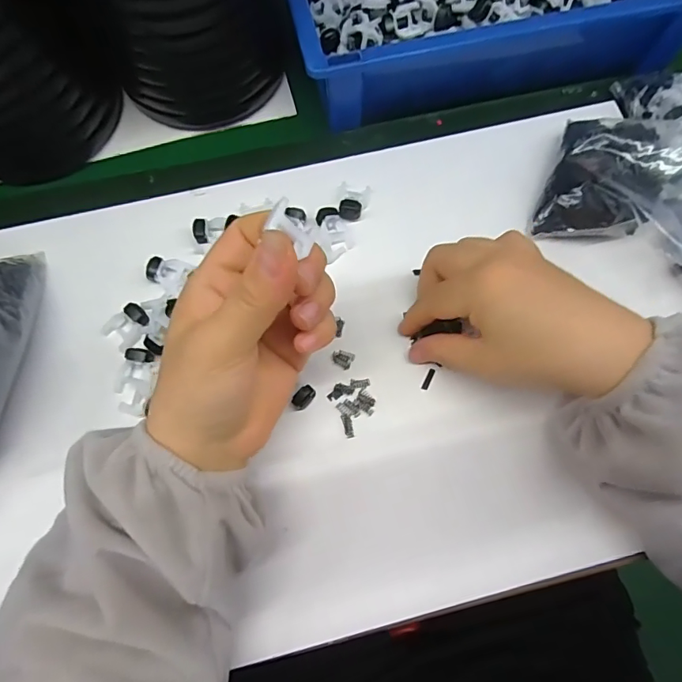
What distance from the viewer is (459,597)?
0.27 meters

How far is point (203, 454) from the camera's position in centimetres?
20.6

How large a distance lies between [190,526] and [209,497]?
0.01 meters

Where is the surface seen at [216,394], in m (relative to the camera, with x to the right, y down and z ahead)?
(-0.052, 0.023, 0.189)

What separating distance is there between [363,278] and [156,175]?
17.9 centimetres

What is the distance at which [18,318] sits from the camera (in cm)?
27.2

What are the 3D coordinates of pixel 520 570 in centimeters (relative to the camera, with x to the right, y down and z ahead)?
(10.8, 13.8, 26.6)

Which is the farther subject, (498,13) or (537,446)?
(498,13)

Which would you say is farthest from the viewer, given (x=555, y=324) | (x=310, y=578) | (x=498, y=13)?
(x=498, y=13)

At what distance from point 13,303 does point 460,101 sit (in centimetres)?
35.4

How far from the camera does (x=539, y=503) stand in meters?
0.27

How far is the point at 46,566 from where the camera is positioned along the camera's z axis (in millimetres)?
209

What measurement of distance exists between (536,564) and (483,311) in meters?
0.16

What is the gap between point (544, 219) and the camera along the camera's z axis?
319 mm

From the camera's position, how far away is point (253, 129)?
0.38m

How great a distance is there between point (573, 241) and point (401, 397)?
0.16 metres

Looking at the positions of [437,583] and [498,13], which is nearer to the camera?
[437,583]

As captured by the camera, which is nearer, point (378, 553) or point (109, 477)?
point (109, 477)

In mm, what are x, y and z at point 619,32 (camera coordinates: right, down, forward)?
(209, -230, 350)

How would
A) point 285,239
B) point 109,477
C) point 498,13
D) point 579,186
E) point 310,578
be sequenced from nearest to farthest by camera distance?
1. point 285,239
2. point 109,477
3. point 310,578
4. point 579,186
5. point 498,13

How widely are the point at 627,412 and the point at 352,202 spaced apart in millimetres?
214

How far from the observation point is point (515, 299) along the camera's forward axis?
224 mm

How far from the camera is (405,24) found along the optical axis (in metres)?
0.37
